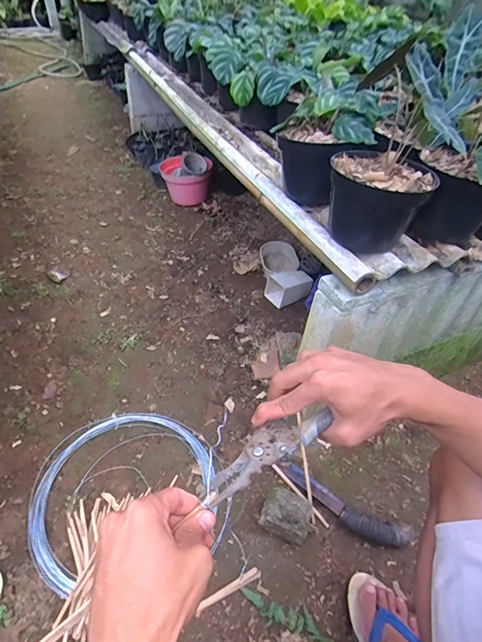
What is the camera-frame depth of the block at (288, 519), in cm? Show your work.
Opposite edges: (263, 503), (312, 528)
True span parallel to the image plane ≈ 10.9 cm
Apparent span = √((312 − 263)² + (528 − 503)²) = 55 px
Focal length ≈ 380 px
Depth = focal length × true span / apparent span = 380 × 10.9 / 55 = 75.3 cm
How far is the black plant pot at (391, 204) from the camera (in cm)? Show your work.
Opposite edges: (330, 183), (439, 183)
True span parallel to the image plane ≈ 19.0 cm
Apparent span = 439 − 330 = 109 px
Depth = focal length × true span / apparent span = 380 × 19.0 / 109 = 66.2 cm
